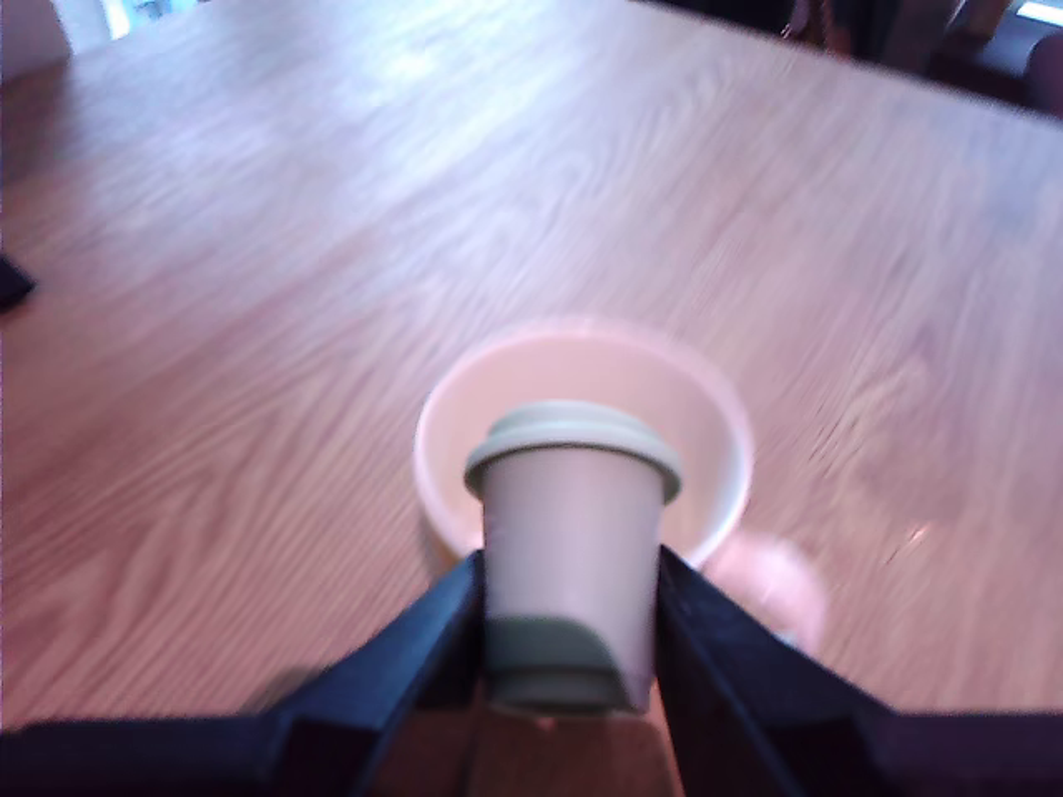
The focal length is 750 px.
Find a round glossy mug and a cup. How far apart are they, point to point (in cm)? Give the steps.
Round glossy mug: pixel (622, 366), depth ≈ 21.5 cm
Cup: pixel (573, 480), depth ≈ 10.7 cm
Offset across the image ≈ 2.9 cm
Depth offset = 21.5 - 10.7 = 10.8 cm
Total distance = sqrt(offset across the image^2 + depth offset^2) = sqrt(2.9^2 + 10.8^2) = 11.2 cm
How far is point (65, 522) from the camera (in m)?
0.256
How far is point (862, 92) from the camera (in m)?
0.475
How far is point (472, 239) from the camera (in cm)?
36.4
